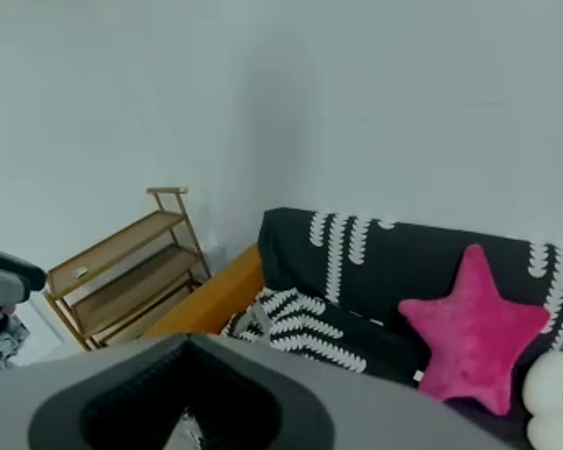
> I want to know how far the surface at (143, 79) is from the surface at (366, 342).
53.0 inches
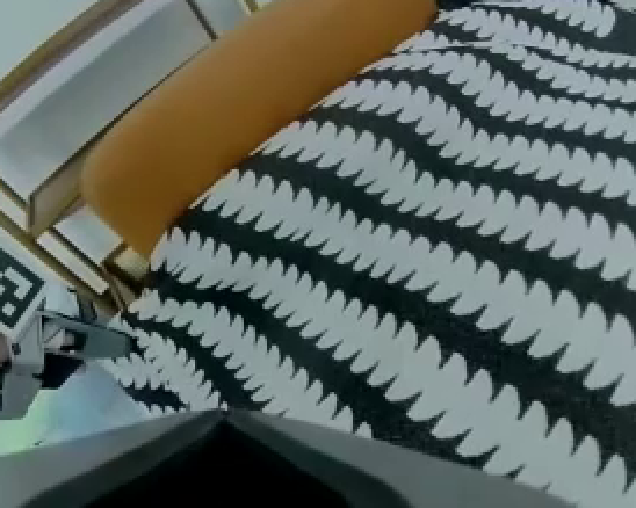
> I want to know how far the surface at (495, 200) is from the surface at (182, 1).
37.7 inches
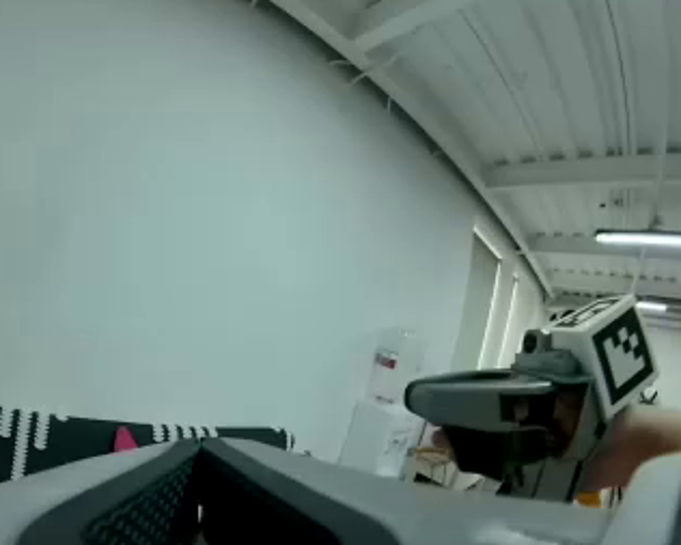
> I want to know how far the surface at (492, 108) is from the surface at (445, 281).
58.4 inches
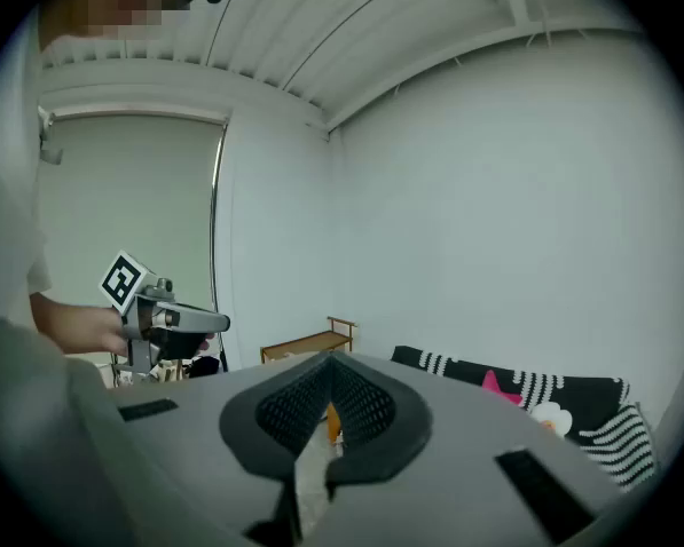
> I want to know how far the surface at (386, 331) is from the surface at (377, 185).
46.7 inches
